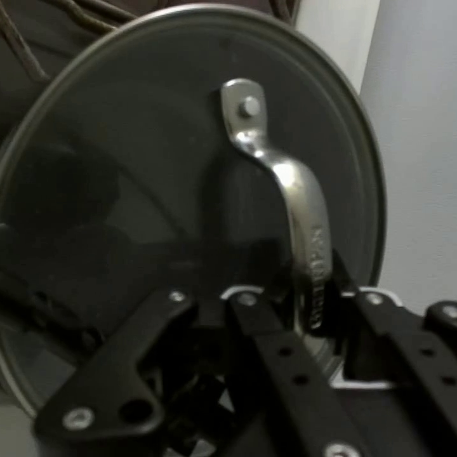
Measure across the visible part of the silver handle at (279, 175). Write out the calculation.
Actual size ~ 7.1 cm
Opposite edges: (241, 78), (324, 285)
Size in pixels = sqrt((324 - 241)**2 + (285 - 78)**2) = 223 px
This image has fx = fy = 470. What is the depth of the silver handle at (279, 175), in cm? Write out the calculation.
Distance from the camera = focal length * actual size / size in pixels = 470 * 7.1 / 223 = 15.0 cm
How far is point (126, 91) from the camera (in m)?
0.146
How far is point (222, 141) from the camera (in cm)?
16.1
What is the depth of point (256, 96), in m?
0.152
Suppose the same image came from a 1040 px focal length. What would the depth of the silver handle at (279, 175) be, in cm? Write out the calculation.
Distance from the camera = focal length * actual size / size in pixels = 1040 * 7.1 / 223 = 33.1 cm
